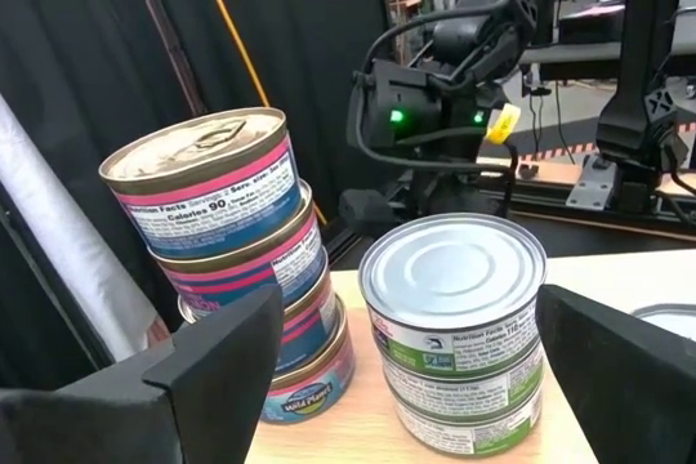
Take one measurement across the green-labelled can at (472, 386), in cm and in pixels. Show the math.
Physical span ≈ 7.3 cm
Endpoints: (393, 392), (540, 381)
Span in pixels = √((540 − 393)² + (392 − 381)²) = 147 px
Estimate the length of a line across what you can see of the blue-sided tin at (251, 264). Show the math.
Physical span ≈ 7.5 cm
Endpoints: (183, 299), (318, 231)
Span in pixels = √((318 − 183)² + (299 − 231)²) = 151 px
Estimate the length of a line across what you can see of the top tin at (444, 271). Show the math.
Physical span ≈ 8.5 cm
Endpoints: (358, 271), (544, 271)
Span in pixels = 544 − 358 = 186 px
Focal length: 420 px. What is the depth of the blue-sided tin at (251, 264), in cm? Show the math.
Distance = focal length × physical span ÷ span in pixels = 420 × 7.5 ÷ 151 = 20.9 cm
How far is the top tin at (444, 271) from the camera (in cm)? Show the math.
Distance = focal length × physical span ÷ span in pixels = 420 × 8.5 ÷ 186 = 19.2 cm
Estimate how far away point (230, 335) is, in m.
0.08
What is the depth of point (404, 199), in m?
0.41
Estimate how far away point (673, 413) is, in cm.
6.4
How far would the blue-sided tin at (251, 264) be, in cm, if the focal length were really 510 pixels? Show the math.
Distance = focal length × physical span ÷ span in pixels = 510 × 7.5 ÷ 151 = 25.3 cm
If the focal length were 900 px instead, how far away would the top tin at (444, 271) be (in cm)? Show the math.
Distance = focal length × physical span ÷ span in pixels = 900 × 8.5 ÷ 186 = 41.1 cm
